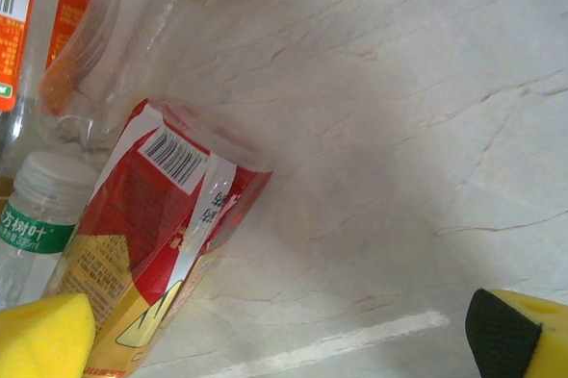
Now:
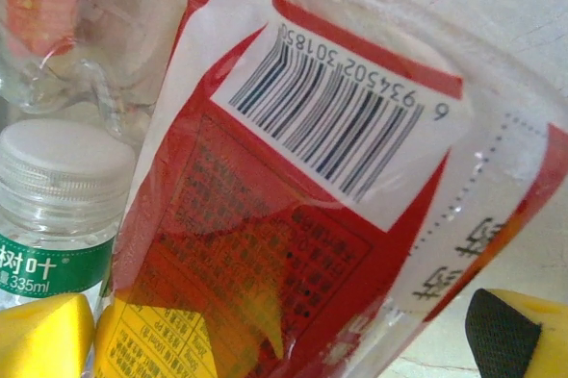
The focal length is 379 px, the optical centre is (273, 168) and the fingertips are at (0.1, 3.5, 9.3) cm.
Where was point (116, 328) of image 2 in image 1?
[82, 248]
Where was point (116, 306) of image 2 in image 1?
[84, 238]
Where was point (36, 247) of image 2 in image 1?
[37, 220]
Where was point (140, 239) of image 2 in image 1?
[99, 206]
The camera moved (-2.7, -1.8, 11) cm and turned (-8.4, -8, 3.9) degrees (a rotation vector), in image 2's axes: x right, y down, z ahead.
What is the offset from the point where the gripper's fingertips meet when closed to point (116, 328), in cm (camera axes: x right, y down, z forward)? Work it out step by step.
Match in image 1: (82, 248)
Lens distortion: small
With the camera's turn undone = (82, 248) rotated by (8.4, 8, -3.9) degrees = (151, 198)
Shift in y = 198 - 328 = -130 px
Pixels from centre = 198 - 168 = 30 px
Depth = (focal length * move down - pixels from centre * move ahead) / shift = (379 * (-1.8) - 30 * 11) / (-130) = (-682.2 - 330) / (-130) = -1012.2 / (-130) = 7.8 cm
Right of the camera = (x - centre x) * depth / focal length = (116 - 273) * 7.8 / 379 = -3.2 cm
Down from the camera = (y - centre y) * depth / focal length = (328 - 168) * 7.8 / 379 = 3.3 cm
Offset = (right, down, depth) - fingertips = (-3.2, 3.3, 7.8) - (0.1, 3.5, 9.3) = (-3.3, -0.2, -1.5) cm
Between the fingers? maybe
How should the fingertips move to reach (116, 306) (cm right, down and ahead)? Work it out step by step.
Match in image 1: (84, 238)
Lens distortion: small
With the camera's turn undone = (84, 238) rotated by (8.4, 8, -3.9) degrees = (152, 189)
Shift in y = 189 - 306 = -117 px
Pixels from centre = 189 - 168 = 21 px
Depth = (focal length * move down - pixels from centre * move ahead) / shift = (379 * (-1.8) - 21 * 11) / (-117) = (-682.2 - 231) / (-117) = -913.2 / (-117) = 7.8 cm
Right of the camera = (x - centre x) * depth / focal length = (116 - 273) * 7.8 / 379 = -3.2 cm
Down from the camera = (y - centre y) * depth / focal length = (306 - 168) * 7.8 / 379 = 2.8 cm
Offset = (right, down, depth) - fingertips = (-3.2, 2.8, 7.8) - (0.1, 3.5, 9.3) = (-3.3, -0.7, -1.5) cm
Between the fingers? maybe
